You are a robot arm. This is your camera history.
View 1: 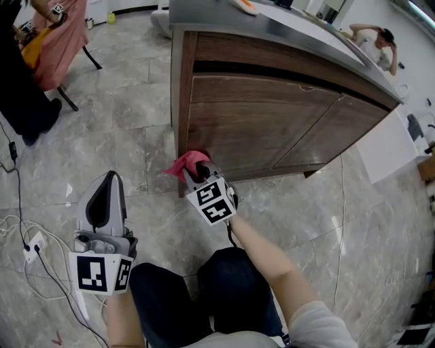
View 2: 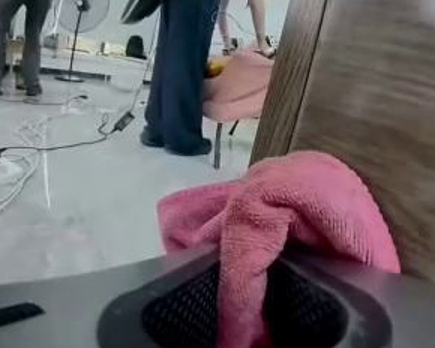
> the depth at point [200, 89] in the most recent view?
about 108.6 cm
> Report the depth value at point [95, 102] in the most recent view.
about 185.8 cm
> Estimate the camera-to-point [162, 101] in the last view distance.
about 112.5 cm
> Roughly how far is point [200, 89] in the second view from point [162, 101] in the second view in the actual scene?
about 20.6 cm
